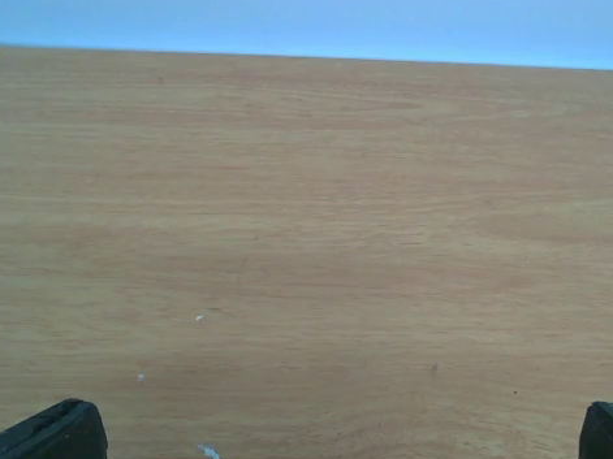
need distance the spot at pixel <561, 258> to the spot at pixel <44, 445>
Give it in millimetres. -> 241 mm
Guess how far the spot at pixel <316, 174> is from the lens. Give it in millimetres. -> 296 mm
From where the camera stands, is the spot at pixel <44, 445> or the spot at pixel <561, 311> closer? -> the spot at pixel <44, 445>
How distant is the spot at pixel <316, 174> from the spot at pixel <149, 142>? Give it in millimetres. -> 105 mm
